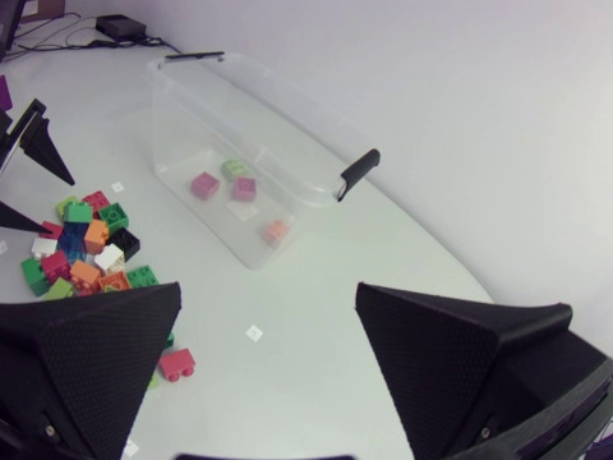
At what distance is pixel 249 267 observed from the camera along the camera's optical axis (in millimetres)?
372

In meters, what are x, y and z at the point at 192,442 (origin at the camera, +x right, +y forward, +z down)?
(-0.103, 0.212, 0.211)

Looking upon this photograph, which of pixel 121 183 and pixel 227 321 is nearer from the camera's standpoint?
pixel 227 321

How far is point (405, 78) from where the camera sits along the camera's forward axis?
0.525m

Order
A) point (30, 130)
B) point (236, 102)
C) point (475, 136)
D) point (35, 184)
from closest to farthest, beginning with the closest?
point (30, 130), point (35, 184), point (236, 102), point (475, 136)

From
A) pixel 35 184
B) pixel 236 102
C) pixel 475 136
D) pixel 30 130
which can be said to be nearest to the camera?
pixel 30 130

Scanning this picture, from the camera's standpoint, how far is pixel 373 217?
574mm

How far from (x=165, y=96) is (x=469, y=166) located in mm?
575

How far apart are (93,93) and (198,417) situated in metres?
0.649

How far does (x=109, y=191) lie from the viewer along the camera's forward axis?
345 millimetres

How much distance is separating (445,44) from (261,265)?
0.540 metres

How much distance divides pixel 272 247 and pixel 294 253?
105mm

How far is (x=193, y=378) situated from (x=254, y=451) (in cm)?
10.2

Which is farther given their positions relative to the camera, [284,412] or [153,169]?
[153,169]

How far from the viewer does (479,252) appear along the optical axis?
0.608 m

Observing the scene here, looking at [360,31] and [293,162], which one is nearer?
[293,162]

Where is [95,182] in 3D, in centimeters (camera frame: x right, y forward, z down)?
(-30.9, 34.1, -6.8)

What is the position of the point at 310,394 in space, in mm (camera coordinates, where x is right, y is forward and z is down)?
(10, 300, 191)

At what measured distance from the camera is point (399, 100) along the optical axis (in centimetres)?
55.4

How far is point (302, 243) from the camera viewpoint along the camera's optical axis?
1.469ft

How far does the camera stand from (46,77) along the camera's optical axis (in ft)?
1.399

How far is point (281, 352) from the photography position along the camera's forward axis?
321mm

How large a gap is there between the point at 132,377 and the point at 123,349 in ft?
0.034
